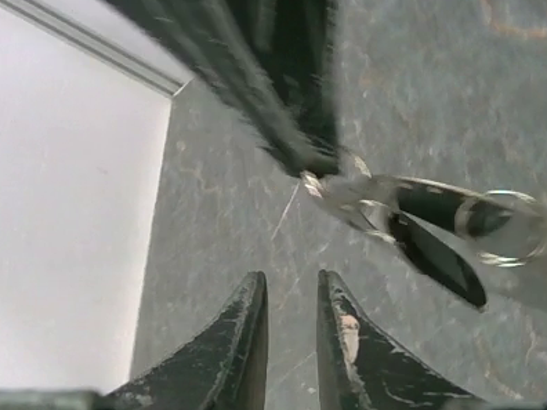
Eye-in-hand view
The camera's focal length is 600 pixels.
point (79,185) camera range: 0.91 metres
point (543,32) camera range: 0.48 metres
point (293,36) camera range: 0.17 metres
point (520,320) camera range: 0.41 metres
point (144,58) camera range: 1.05 metres
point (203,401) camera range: 0.07 metres
